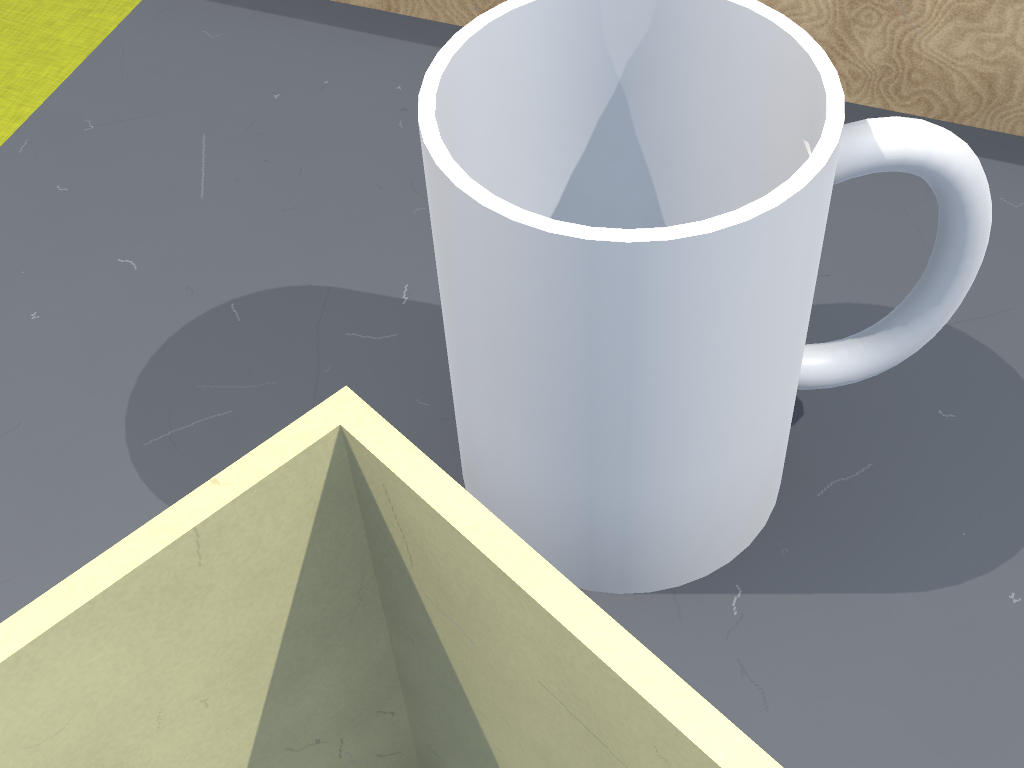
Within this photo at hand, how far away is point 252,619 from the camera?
0.177 metres

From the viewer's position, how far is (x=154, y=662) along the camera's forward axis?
167mm

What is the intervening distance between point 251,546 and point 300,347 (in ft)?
0.573

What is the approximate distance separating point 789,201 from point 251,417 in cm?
15.8

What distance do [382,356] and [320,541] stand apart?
16.0cm

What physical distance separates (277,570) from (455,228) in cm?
7.7

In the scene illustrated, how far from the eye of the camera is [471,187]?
0.219 m

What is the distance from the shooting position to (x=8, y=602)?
0.294 m

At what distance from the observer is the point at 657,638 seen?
0.919 ft

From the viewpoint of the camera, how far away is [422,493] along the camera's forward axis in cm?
15.9

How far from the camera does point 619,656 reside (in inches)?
5.66

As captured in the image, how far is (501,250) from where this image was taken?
0.726ft

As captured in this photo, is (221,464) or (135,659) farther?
(221,464)

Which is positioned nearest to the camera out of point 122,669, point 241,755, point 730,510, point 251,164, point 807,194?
point 122,669

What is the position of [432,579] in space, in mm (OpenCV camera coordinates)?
(-10, 25, 173)

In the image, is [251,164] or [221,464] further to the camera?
[251,164]

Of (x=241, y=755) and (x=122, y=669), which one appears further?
(x=241, y=755)

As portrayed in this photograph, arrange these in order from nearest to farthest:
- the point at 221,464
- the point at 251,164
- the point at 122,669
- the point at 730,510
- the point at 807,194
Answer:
the point at 122,669 → the point at 807,194 → the point at 730,510 → the point at 221,464 → the point at 251,164

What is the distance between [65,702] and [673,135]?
17.3 centimetres

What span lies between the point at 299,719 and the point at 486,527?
0.063 metres

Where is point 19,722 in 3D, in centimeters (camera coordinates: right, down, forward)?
(-5.7, 3.9, 15.5)

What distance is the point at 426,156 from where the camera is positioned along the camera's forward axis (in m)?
0.229

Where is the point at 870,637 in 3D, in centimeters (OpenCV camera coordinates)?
(7.4, 5.2, 27.8)
